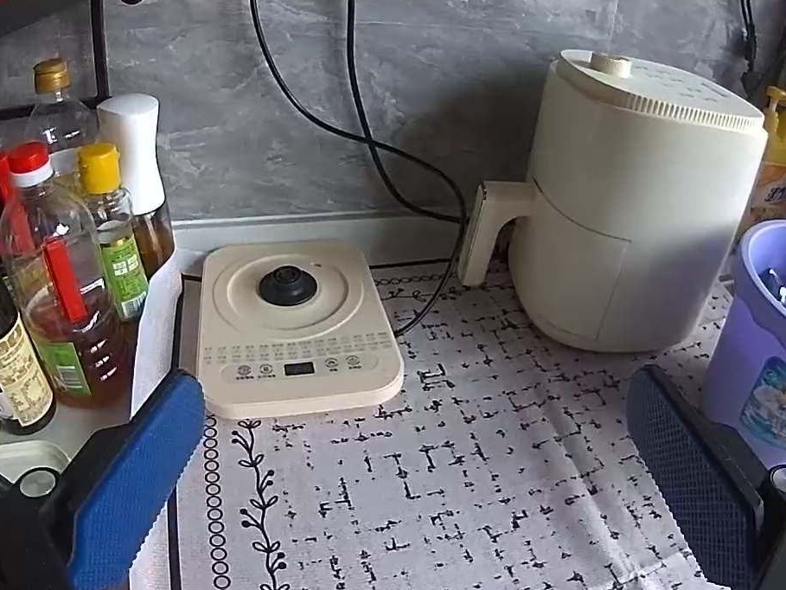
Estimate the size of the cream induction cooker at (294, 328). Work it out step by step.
Physical size: about 17.2 cm
Edges: (197, 335), (390, 323)
Size in the image = sqrt((390 - 197)^2 + (335 - 323)^2) = 193 px
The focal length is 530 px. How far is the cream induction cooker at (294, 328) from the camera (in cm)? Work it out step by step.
Depth = focal length * physical size / size in the image = 530 * 17.2 / 193 = 47.2 cm
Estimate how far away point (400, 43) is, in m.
0.513
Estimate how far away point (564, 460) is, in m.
0.381
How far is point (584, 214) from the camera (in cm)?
43.4
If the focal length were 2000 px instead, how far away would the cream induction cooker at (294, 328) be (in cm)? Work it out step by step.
Depth = focal length * physical size / size in the image = 2000 * 17.2 / 193 = 178.2 cm
